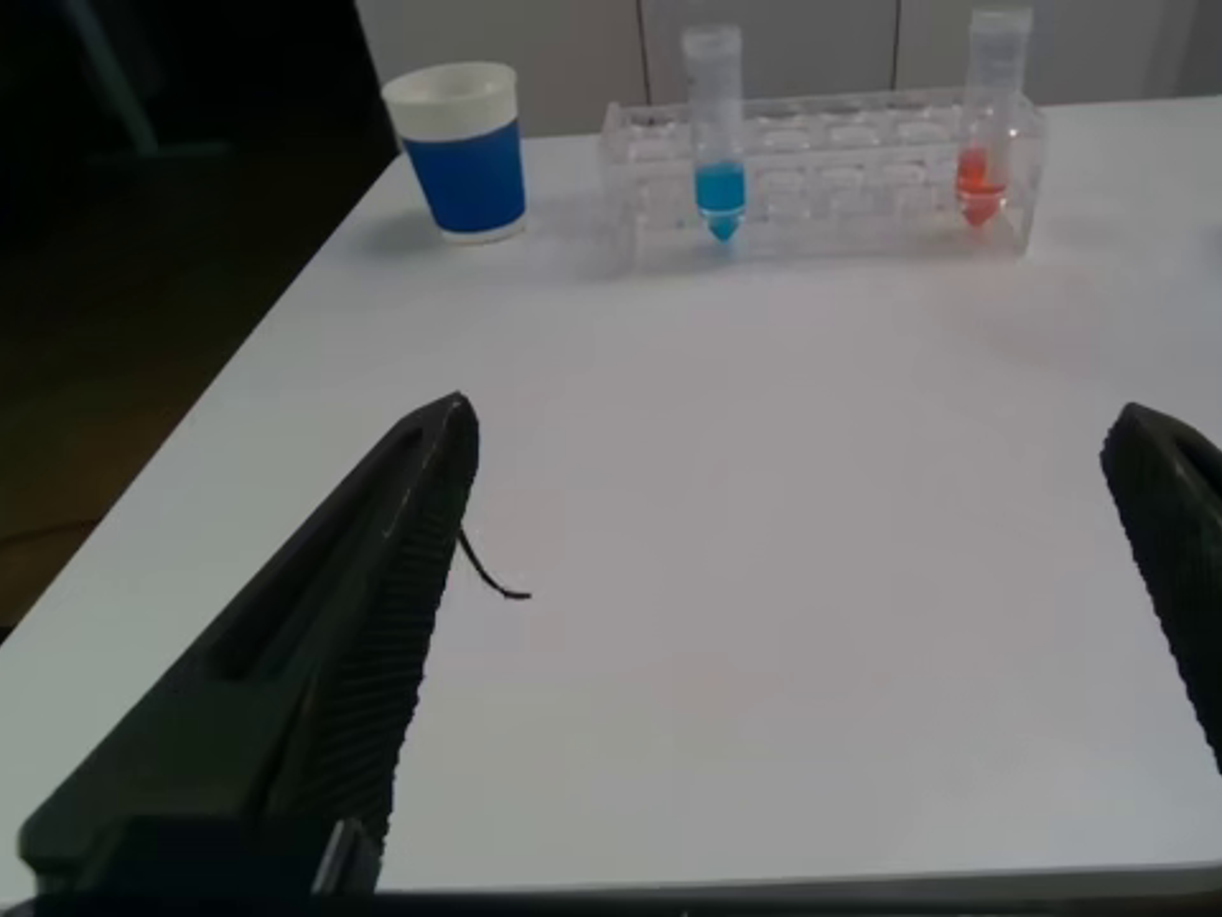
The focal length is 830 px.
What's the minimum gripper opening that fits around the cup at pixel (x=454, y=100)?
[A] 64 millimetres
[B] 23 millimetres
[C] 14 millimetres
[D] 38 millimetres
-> A
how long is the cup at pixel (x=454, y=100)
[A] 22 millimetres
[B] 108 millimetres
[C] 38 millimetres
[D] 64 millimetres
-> B
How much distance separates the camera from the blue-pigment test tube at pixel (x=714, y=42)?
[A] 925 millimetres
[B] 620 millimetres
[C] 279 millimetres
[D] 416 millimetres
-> D
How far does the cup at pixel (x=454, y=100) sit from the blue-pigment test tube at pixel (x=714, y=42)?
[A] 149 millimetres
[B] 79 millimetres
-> A
